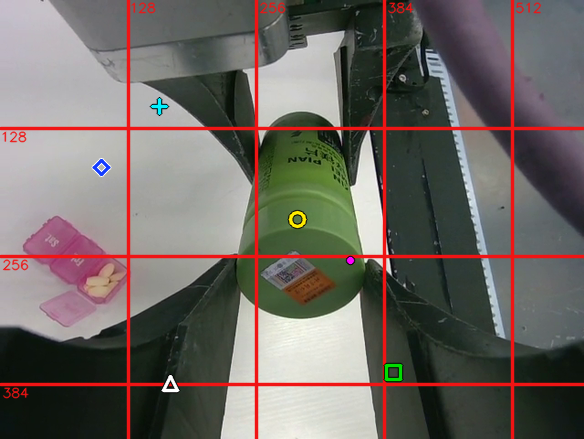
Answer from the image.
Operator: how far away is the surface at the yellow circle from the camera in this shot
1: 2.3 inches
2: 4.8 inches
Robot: 2: 4.8 inches
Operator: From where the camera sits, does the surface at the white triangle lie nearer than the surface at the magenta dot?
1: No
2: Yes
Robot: 2: Yes
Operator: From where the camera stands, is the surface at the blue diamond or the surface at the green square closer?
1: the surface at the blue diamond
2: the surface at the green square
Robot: 2: the surface at the green square
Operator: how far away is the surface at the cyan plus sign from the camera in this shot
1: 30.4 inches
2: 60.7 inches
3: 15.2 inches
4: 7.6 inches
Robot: 3: 15.2 inches
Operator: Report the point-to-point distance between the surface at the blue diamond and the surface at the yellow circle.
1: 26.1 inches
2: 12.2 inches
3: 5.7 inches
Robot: 2: 12.2 inches
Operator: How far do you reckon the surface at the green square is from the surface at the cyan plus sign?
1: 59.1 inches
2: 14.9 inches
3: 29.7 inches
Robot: 2: 14.9 inches
